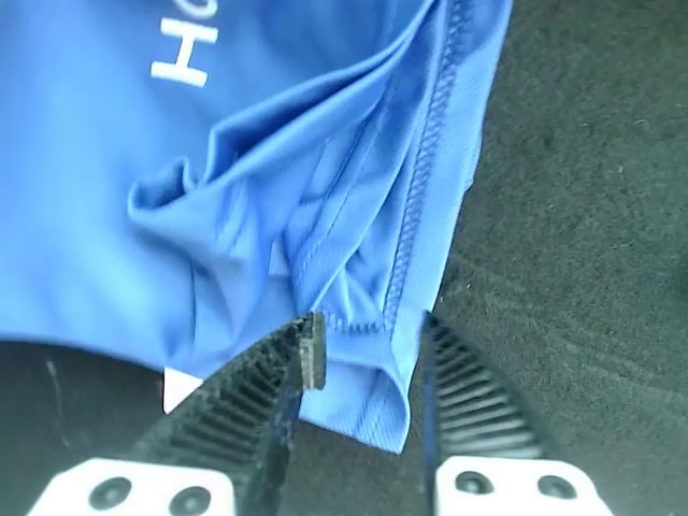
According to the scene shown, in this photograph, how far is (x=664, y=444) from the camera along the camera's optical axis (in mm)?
202

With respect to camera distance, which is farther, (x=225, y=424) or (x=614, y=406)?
(x=614, y=406)

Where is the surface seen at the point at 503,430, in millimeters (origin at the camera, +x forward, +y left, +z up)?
(88, -29, -32)

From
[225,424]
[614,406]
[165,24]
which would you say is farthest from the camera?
[614,406]

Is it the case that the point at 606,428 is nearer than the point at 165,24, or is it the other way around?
the point at 165,24

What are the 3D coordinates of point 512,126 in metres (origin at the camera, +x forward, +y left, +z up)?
(0.181, -0.064, 0.046)

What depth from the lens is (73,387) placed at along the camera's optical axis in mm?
193

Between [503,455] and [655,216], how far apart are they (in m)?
0.148

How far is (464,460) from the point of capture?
7.9cm

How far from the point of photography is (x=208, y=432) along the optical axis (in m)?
0.089

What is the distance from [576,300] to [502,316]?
0.029 meters

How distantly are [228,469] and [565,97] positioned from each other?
0.169 meters

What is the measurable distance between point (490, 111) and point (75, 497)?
16.8 centimetres

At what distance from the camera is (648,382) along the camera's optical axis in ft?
0.649

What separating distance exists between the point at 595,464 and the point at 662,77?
0.507ft

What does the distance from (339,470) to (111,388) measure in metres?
0.097

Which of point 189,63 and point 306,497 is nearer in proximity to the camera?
point 189,63

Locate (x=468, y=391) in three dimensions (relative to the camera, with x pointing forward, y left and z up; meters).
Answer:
(0.100, -0.026, -0.029)

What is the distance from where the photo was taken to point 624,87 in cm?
18.0

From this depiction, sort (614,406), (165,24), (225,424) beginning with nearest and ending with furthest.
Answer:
(225,424) < (165,24) < (614,406)

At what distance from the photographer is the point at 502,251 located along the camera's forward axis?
0.188m

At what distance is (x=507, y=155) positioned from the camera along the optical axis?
0.183 m

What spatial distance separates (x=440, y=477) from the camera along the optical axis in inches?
2.99
